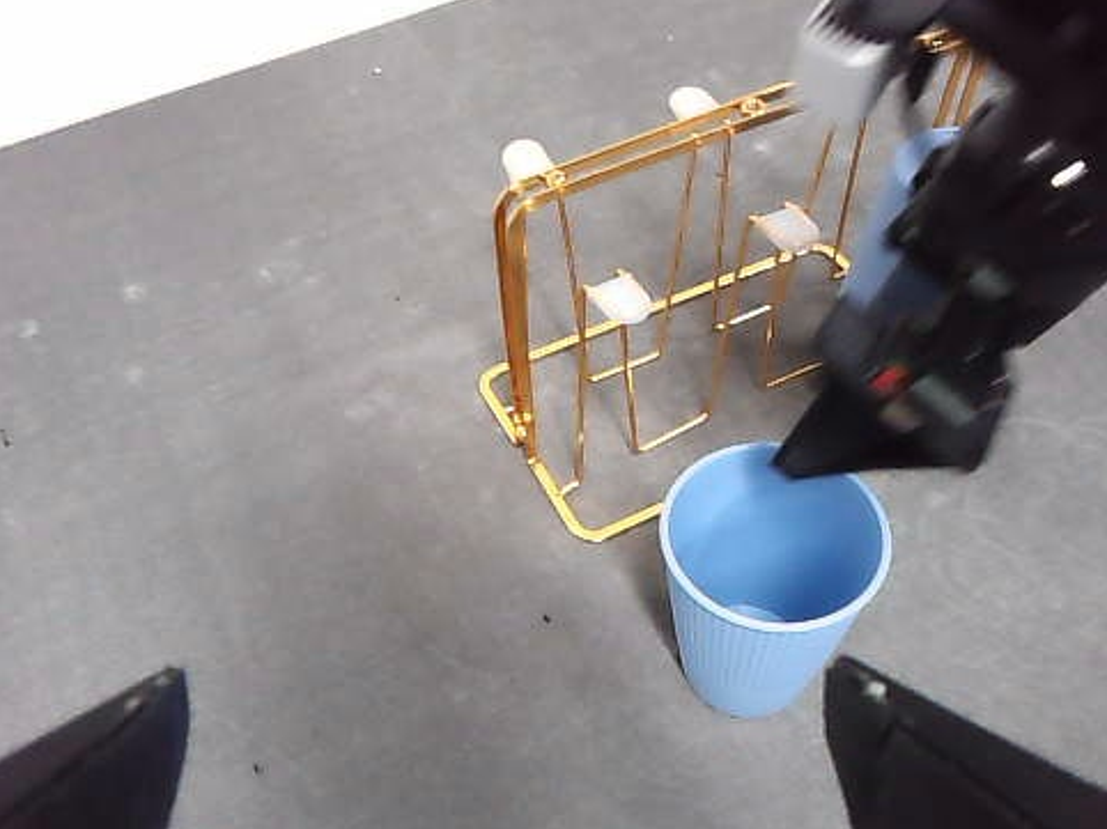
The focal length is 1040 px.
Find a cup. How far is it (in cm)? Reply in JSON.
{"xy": [772, 577], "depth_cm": 46.4}
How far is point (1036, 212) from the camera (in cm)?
31.4
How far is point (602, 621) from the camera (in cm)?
49.3
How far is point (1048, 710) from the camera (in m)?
0.45
